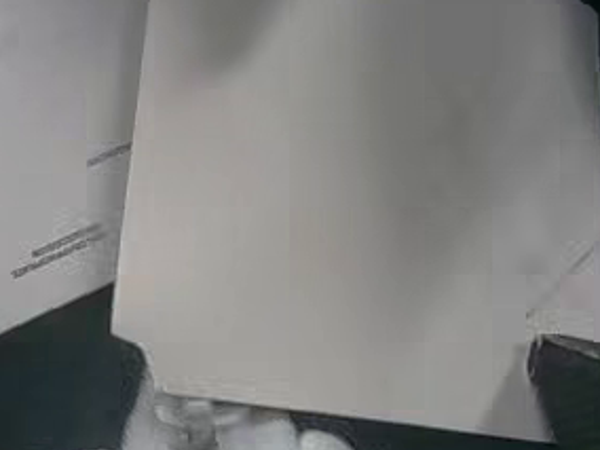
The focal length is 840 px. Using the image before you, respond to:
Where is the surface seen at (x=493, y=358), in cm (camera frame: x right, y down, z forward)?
(2.4, 1.7, 11.0)

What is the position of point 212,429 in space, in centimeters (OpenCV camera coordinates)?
(-1.0, 2.3, 9.2)

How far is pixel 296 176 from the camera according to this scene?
106 millimetres

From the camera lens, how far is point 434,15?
0.401 feet

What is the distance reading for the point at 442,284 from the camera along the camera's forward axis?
0.364 feet

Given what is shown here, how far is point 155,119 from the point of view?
101mm

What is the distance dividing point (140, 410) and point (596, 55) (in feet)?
0.296

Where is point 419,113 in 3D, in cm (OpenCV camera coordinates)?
(1.5, -1.4, 11.5)

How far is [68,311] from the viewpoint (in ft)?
0.334

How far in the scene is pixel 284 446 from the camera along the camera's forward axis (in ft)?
0.301

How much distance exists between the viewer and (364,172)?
10.9cm

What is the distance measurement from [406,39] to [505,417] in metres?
0.051

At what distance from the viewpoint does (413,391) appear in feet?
0.343

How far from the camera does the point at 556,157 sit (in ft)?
0.408

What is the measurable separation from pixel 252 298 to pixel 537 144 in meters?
0.048

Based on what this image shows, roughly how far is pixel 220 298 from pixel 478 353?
0.114 ft
